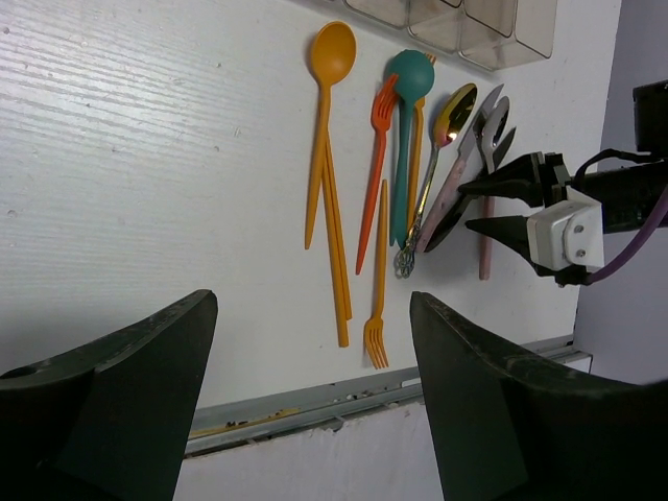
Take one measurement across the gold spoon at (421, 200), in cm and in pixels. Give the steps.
Actual span ≈ 19.2 cm
Edges: (396, 268), (464, 86)
Span in the image = √((464 − 396)² + (268 − 86)²) = 194 px
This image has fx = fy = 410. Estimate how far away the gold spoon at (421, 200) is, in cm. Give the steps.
Depth = focal length × actual span / span in the image = 410 × 19.2 / 194 = 40.6 cm
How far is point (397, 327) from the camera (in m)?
0.421
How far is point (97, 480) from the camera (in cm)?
7.8
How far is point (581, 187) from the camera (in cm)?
35.5
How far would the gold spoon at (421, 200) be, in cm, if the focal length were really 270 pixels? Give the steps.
Depth = focal length × actual span / span in the image = 270 × 19.2 / 194 = 26.7 cm
